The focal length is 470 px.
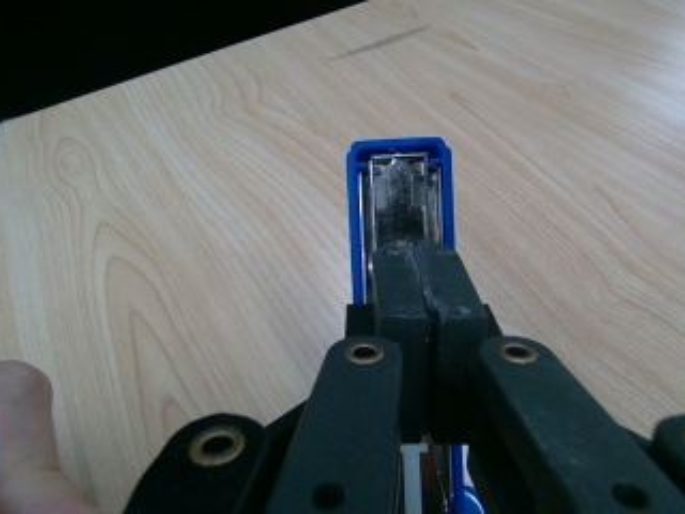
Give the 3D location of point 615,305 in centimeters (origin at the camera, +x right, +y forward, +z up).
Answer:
(11.5, 18.8, -2.0)

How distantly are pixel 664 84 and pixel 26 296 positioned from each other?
1.262 feet

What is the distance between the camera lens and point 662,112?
0.268m

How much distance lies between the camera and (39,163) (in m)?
0.297

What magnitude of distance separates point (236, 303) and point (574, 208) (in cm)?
17.0

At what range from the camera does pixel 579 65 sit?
0.309m

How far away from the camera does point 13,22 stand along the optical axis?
413 mm

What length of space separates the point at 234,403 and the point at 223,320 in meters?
0.039

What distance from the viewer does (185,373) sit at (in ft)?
0.629

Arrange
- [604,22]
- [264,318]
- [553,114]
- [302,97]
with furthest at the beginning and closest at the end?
[604,22] → [302,97] → [553,114] → [264,318]

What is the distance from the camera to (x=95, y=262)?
23.8 cm

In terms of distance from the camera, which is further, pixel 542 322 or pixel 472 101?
pixel 472 101

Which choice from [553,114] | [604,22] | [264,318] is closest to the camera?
[264,318]

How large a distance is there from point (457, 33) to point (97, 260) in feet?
0.974

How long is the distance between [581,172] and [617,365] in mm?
114

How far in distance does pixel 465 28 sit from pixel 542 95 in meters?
0.106

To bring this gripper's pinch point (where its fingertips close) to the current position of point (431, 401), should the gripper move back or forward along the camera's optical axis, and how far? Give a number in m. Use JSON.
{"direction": "back", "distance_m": 0.031}

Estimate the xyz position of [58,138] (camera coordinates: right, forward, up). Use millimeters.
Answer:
(-183, 313, 77)

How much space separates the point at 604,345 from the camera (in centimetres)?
17.7

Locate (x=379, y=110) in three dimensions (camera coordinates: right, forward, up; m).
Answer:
(0.024, 0.297, 0.094)

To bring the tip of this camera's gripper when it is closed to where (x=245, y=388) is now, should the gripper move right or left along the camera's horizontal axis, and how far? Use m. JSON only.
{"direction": "left", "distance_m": 0.055}

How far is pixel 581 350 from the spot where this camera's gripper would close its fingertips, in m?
0.106

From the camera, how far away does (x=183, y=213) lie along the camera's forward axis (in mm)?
253

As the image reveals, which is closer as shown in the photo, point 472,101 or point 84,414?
point 84,414

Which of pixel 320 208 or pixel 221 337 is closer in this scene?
pixel 221 337

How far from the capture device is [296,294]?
0.691 ft

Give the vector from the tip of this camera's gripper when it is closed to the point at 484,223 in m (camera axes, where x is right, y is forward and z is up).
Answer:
(0.053, 0.114, 0.023)
